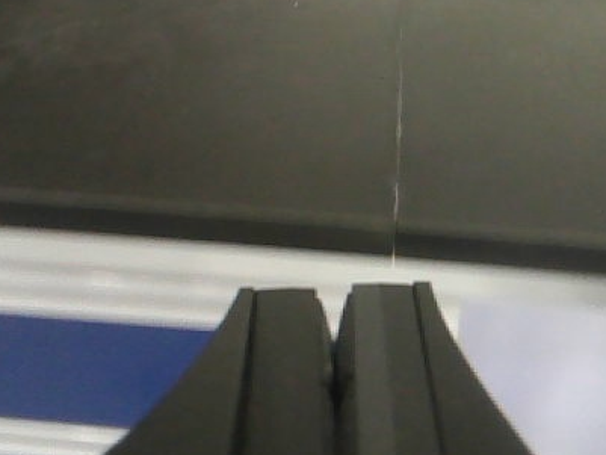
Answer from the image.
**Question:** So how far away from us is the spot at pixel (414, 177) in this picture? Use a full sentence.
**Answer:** Measured from the camera, the spot at pixel (414, 177) is 418 millimeters away.

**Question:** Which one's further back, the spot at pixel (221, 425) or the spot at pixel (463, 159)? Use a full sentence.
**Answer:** Of the spot at pixel (221, 425) and the spot at pixel (463, 159), the camera is farther from the spot at pixel (463, 159).

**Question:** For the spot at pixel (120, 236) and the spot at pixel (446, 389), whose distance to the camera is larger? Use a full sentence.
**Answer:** Of the spot at pixel (120, 236) and the spot at pixel (446, 389), the one farther from the camera is the spot at pixel (120, 236).

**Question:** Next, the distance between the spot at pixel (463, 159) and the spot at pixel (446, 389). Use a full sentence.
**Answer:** As the crow flies, the spot at pixel (463, 159) to the spot at pixel (446, 389) is 358 millimeters.

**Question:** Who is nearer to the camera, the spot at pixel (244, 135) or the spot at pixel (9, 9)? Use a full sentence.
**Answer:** Looking at the spot at pixel (244, 135) and the spot at pixel (9, 9), what sits nearer the lens is the spot at pixel (244, 135).

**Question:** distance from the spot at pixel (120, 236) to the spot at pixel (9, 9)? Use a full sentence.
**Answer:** The real-world distance between the spot at pixel (120, 236) and the spot at pixel (9, 9) is approximately 298 millimeters.

